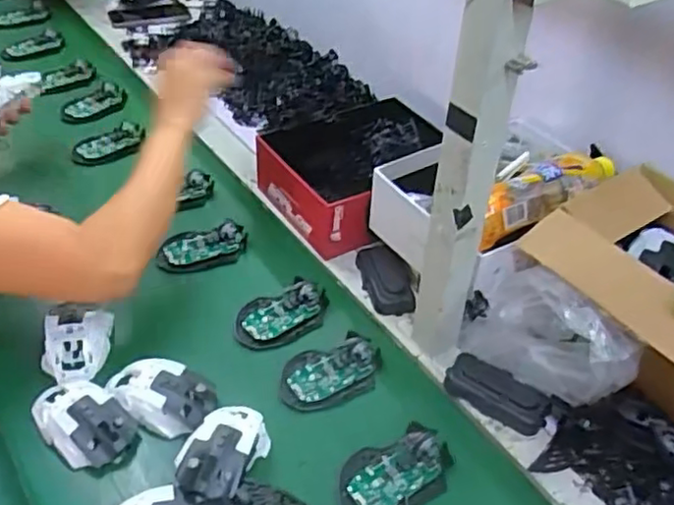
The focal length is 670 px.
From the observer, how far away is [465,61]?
1.730 feet

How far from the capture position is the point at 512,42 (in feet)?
1.644

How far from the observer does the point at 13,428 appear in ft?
2.173

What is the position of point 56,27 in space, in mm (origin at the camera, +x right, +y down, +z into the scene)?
(-539, -433, 1286)

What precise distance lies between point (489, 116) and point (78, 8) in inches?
42.64

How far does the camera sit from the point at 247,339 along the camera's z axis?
0.754m

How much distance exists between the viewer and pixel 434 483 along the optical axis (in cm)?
62.6

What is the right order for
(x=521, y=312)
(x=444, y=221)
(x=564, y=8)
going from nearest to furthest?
(x=444, y=221) < (x=521, y=312) < (x=564, y=8)

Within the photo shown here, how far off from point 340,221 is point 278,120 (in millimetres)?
303

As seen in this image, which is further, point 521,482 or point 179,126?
point 179,126

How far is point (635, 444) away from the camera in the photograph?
635 millimetres

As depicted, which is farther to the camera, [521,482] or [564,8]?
[564,8]

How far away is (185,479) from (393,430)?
0.673 feet

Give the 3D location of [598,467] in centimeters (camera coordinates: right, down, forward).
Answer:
(24.9, 20.4, 63.6)

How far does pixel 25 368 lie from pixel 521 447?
0.526 meters

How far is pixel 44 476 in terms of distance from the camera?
0.631m

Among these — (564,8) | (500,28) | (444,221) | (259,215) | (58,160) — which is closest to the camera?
(500,28)

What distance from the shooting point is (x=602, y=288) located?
64.6 centimetres

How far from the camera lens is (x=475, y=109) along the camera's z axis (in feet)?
1.752

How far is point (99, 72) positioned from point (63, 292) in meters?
0.643

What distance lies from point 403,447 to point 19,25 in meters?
1.136

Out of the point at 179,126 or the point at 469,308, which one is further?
the point at 179,126

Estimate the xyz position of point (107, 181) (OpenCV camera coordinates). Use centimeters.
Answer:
(-34.7, -10.8, 101.3)
